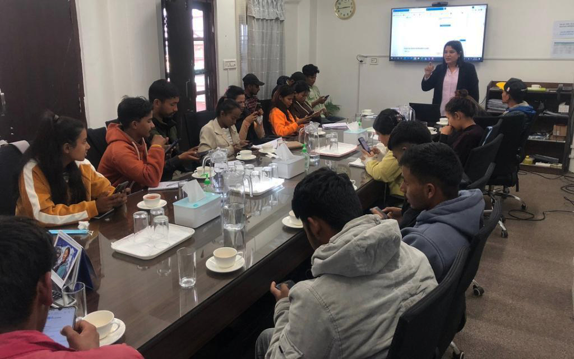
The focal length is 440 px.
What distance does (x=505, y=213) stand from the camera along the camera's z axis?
3.95m

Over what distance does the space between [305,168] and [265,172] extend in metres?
0.31

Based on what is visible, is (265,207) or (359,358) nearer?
(359,358)

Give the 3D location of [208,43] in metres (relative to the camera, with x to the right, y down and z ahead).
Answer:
(-0.89, -1.53, 4.98)

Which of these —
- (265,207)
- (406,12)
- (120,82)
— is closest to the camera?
(265,207)

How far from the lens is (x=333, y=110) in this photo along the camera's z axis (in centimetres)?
677

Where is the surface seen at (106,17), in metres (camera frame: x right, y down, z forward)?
(-1.57, -1.41, 3.84)

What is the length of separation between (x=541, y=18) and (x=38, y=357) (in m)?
6.09

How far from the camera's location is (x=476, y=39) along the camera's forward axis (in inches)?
218

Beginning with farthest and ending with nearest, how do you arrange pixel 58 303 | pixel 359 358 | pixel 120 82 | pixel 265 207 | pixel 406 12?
1. pixel 406 12
2. pixel 120 82
3. pixel 265 207
4. pixel 58 303
5. pixel 359 358

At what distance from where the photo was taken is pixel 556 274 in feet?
9.52

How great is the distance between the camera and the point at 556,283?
110 inches

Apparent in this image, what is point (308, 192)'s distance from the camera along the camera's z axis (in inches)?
48.4

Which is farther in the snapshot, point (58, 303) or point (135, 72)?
point (135, 72)

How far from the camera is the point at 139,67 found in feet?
13.9

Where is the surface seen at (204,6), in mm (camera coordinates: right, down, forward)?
(-906, -1894, 4832)

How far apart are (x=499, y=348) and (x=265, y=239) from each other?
4.42ft

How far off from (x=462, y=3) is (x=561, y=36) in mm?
1218

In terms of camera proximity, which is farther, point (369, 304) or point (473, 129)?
point (473, 129)

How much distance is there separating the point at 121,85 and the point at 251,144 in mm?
1530

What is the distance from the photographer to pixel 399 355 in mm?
925

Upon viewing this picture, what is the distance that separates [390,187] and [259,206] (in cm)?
98

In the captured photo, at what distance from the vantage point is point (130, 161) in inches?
93.0
